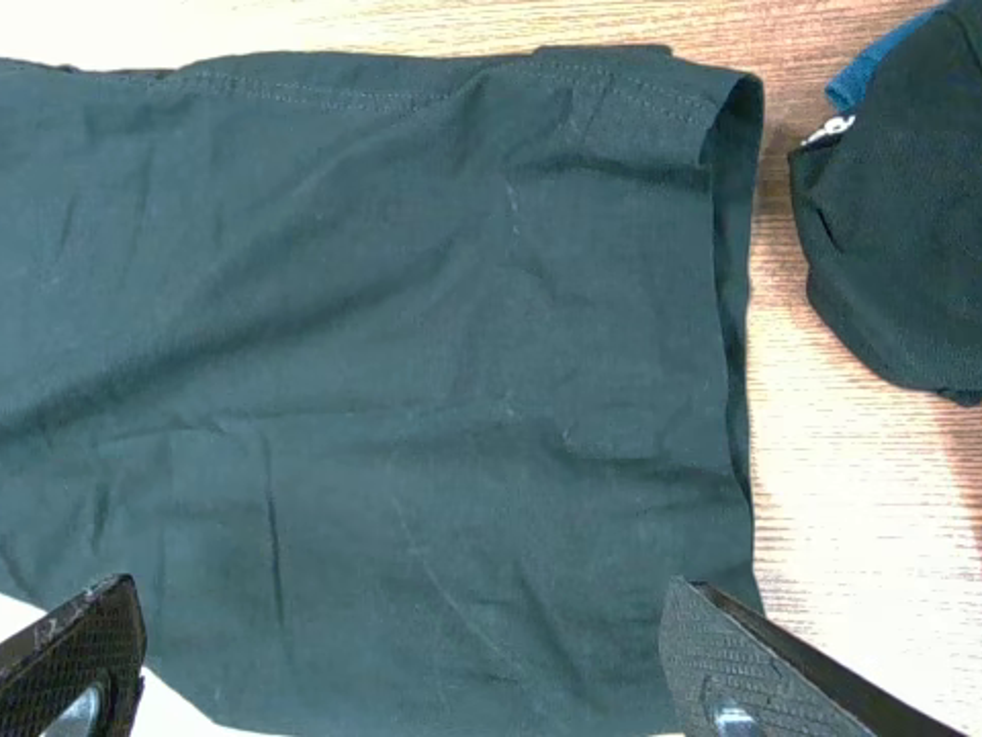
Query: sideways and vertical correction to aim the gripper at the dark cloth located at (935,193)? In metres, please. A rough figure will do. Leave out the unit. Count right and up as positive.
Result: (0.19, 0.03)
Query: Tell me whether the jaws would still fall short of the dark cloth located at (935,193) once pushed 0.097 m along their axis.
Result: Yep.
